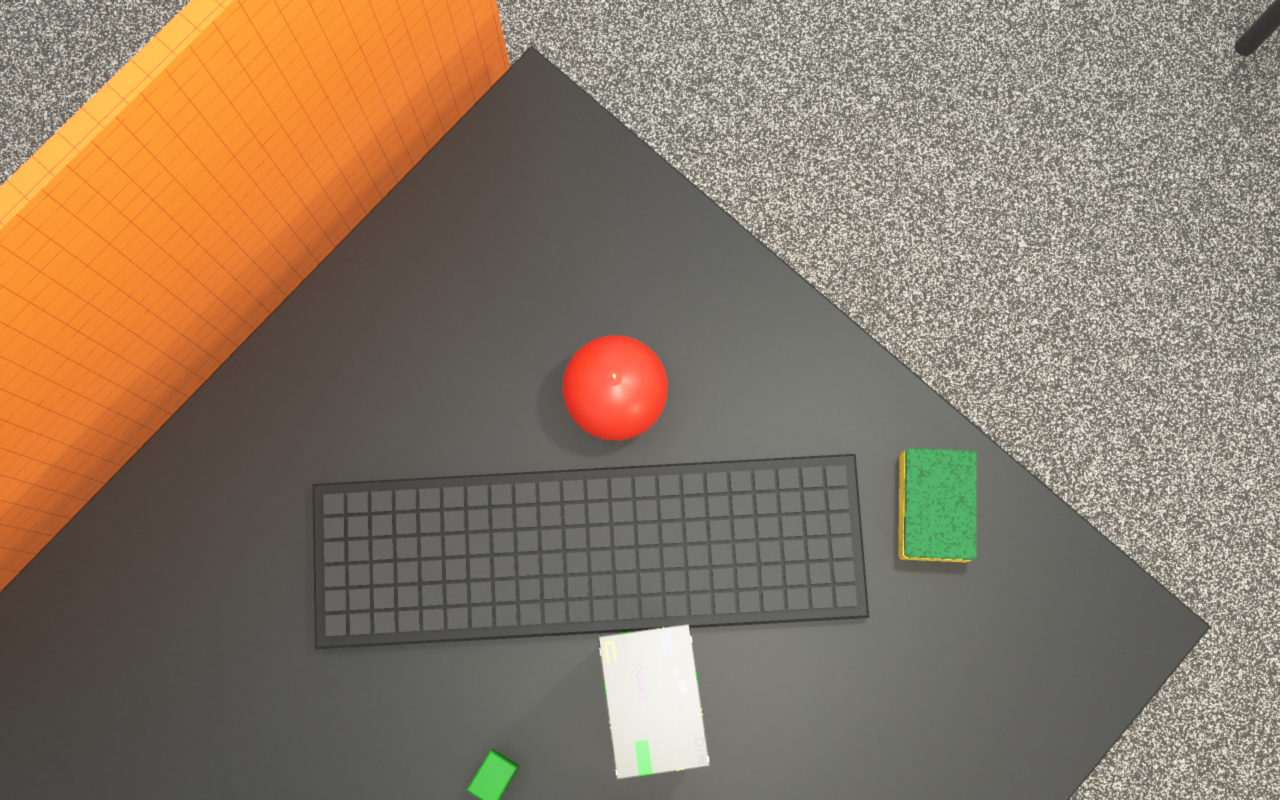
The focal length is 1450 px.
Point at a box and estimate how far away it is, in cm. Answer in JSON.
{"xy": [653, 701], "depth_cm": 97.5}
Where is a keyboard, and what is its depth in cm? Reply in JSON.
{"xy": [587, 551], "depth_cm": 114.6}
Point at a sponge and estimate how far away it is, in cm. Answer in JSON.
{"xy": [937, 505], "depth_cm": 113.5}
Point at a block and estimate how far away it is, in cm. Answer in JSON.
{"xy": [493, 776], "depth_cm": 110.4}
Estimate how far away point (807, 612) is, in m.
1.137
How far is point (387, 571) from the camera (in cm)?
114.0
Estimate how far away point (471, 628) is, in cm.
113.5
